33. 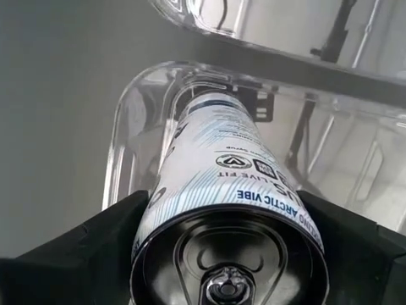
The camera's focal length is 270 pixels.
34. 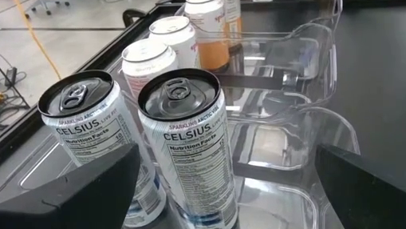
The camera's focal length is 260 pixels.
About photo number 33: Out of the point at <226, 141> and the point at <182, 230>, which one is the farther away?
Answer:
point at <226, 141>
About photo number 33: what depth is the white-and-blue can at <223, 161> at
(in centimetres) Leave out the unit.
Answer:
8.8
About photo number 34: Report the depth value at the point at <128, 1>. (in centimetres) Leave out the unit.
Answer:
387.9
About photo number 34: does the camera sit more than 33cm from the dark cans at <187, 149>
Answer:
Nope
